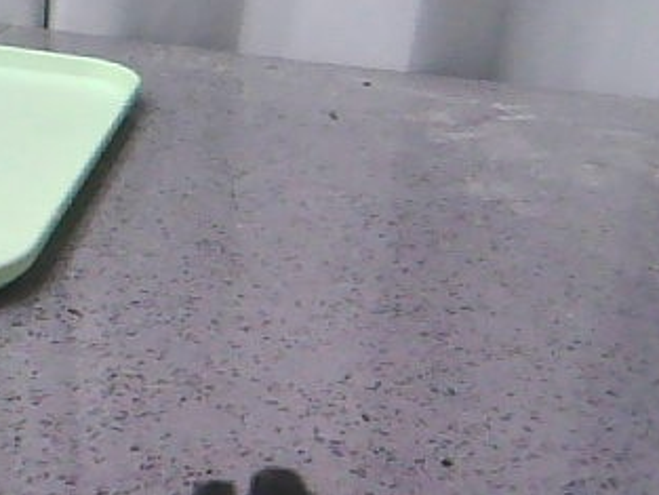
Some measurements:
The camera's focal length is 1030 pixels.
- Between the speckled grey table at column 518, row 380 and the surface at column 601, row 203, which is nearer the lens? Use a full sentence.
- Between the surface at column 601, row 203 and the speckled grey table at column 518, row 380, the one that comes first in depth is the speckled grey table at column 518, row 380.
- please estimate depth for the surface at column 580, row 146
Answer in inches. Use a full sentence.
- From where the picture was taken, the surface at column 580, row 146 is about 21.6in away.
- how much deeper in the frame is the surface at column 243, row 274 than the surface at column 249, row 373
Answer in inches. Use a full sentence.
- The depth of the surface at column 243, row 274 exceeds that of the surface at column 249, row 373 by 2.4in.
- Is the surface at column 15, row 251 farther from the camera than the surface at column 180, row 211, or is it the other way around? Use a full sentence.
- As for the surface at column 15, row 251 and the surface at column 180, row 211, the farther away is the surface at column 180, row 211.
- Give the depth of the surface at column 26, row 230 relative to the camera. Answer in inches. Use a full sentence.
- The distance from the camera to the surface at column 26, row 230 is 14.2in.
